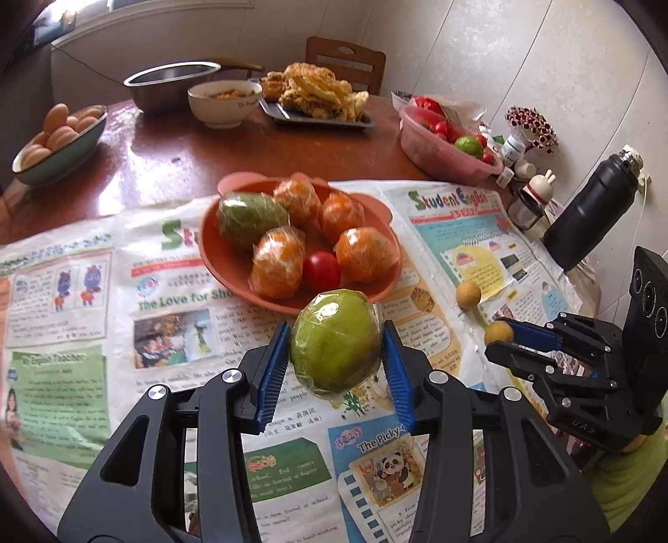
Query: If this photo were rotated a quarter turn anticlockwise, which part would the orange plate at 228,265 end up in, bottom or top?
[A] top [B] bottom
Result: B
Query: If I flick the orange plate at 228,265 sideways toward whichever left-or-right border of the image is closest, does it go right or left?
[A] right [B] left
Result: B
